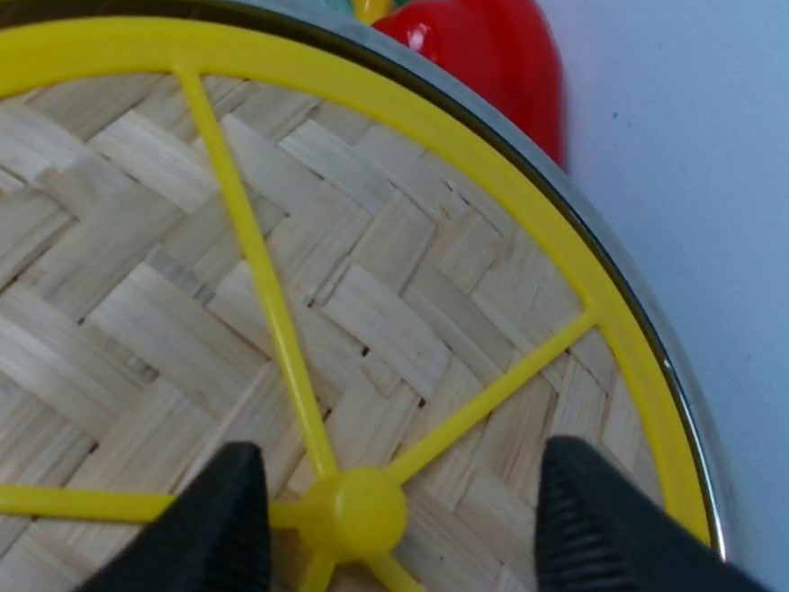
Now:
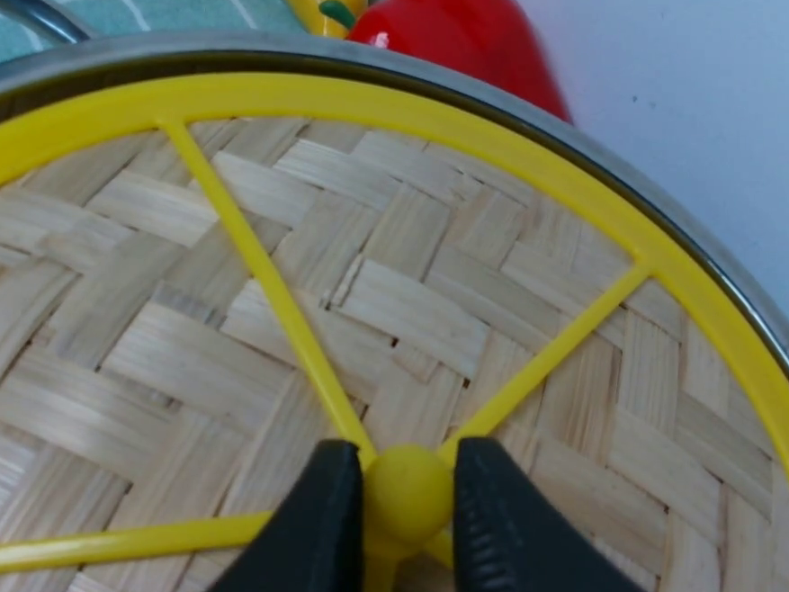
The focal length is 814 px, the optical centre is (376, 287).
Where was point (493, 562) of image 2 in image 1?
on the gripper
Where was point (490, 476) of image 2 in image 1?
on the gripper
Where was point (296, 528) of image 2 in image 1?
on the gripper
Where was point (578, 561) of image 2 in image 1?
on the gripper
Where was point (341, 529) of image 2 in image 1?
on the gripper
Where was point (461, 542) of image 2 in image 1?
on the gripper
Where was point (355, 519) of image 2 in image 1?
on the gripper
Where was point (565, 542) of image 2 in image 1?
on the gripper
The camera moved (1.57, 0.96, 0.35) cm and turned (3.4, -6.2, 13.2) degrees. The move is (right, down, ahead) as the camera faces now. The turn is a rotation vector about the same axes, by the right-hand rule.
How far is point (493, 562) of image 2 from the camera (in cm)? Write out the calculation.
Match in image 1: it moves with the camera, so can't triangulate
Estimated depth ≈ 8.8 cm
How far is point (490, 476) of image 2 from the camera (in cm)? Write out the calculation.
Match in image 1: it moves with the camera, so can't triangulate
Estimated depth ≈ 10.1 cm
